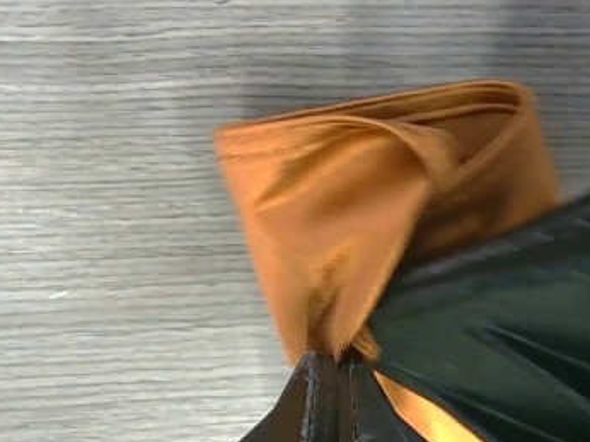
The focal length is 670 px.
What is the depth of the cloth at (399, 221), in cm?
15.8
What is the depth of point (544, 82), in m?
0.165
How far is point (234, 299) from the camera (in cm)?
17.8
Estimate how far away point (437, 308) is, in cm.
13.3
